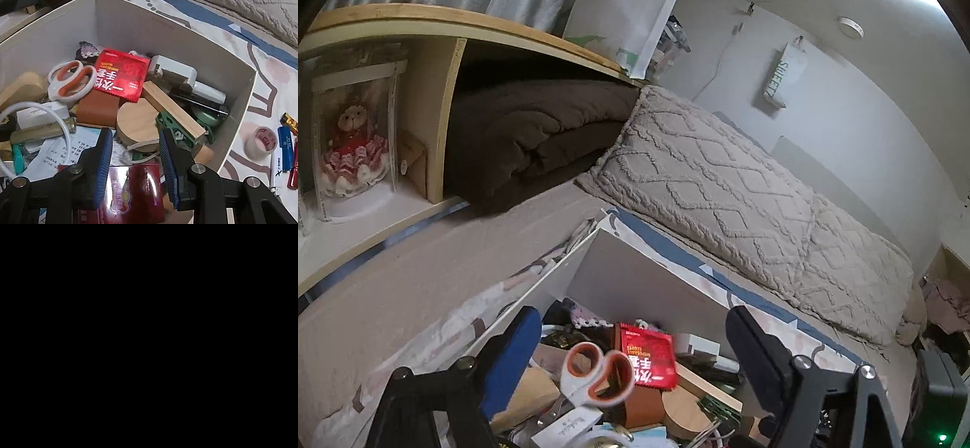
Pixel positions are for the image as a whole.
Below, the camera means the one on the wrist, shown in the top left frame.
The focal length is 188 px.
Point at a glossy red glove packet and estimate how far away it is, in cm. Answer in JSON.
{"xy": [122, 79], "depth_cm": 22.2}
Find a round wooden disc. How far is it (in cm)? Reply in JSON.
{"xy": [137, 123], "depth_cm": 19.5}
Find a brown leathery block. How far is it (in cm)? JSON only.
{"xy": [98, 109], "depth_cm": 20.2}
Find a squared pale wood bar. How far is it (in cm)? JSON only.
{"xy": [171, 107], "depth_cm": 20.3}
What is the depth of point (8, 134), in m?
0.174
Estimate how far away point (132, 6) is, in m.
0.240
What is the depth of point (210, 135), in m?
0.202
